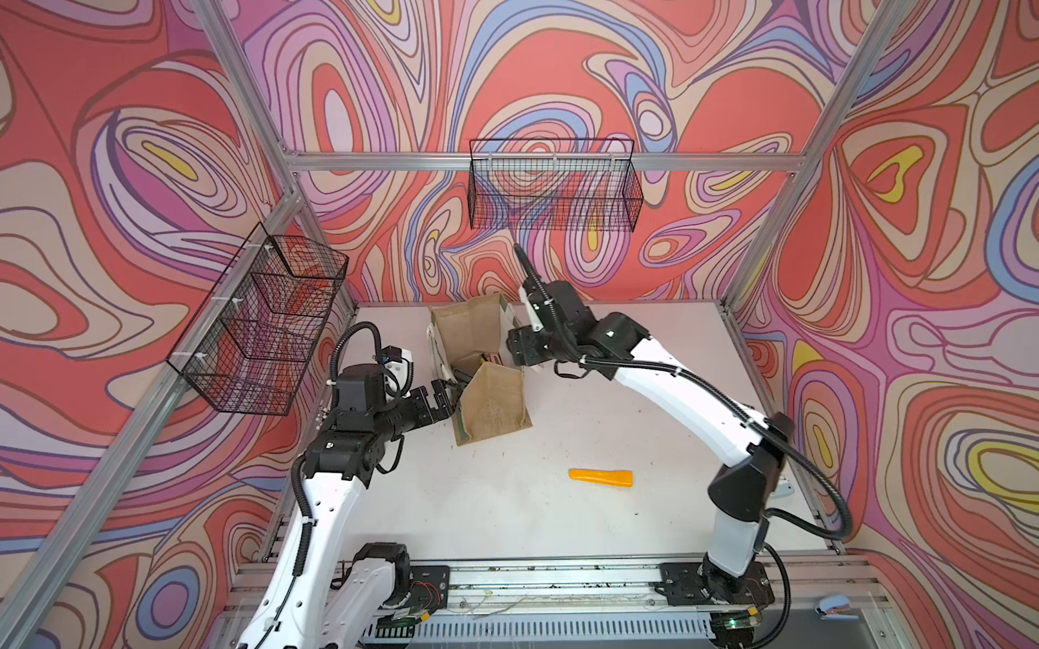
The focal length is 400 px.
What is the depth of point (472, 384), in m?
0.779
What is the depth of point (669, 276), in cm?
119.5
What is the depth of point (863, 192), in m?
0.774
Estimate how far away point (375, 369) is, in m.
0.580
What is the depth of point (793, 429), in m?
0.470
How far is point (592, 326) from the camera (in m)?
0.558
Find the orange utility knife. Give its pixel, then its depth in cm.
(607, 477), 88.1 cm
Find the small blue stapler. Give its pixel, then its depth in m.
(839, 605), 0.720 m
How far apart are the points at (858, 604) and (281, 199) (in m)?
1.443
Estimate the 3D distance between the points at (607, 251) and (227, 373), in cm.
93.5
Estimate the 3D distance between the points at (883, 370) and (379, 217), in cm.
115.0
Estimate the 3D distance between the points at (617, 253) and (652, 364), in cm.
70.0
